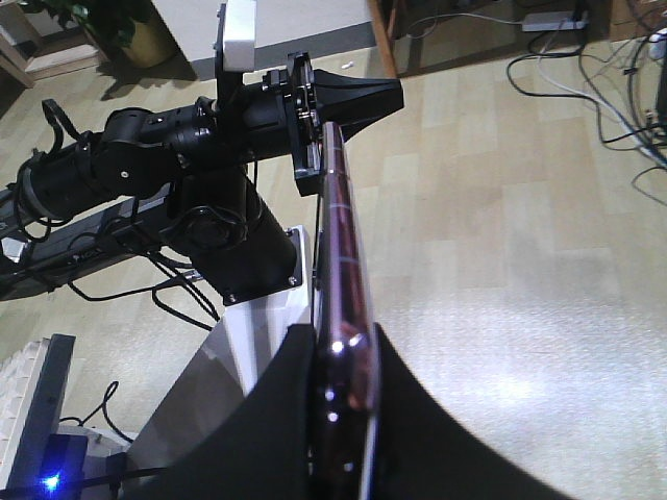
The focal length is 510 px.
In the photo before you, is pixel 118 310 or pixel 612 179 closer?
pixel 612 179

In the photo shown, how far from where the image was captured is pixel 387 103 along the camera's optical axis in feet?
1.383

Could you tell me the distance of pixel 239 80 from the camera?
15.05 inches

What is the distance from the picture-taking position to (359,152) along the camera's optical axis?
1809mm

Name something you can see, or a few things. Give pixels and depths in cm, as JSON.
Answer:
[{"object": "phone", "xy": [343, 251], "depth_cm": 11.2}]

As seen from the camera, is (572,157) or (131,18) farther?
(131,18)

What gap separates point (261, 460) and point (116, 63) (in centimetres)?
332.4

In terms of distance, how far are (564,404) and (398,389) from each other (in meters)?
1.177

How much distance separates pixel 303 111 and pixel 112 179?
159 millimetres

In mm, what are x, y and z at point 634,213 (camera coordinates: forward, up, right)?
(1328, 56, 764)

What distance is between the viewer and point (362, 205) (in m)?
1.645

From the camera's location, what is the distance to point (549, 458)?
1.059m

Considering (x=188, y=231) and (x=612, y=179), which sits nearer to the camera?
(x=188, y=231)

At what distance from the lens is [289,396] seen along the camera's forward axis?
85 mm

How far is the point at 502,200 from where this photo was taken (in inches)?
58.31

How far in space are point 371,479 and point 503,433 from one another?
1.175 m

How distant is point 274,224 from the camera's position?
0.495 metres

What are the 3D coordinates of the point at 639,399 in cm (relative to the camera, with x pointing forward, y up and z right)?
(106.9, -33.6, 62.5)
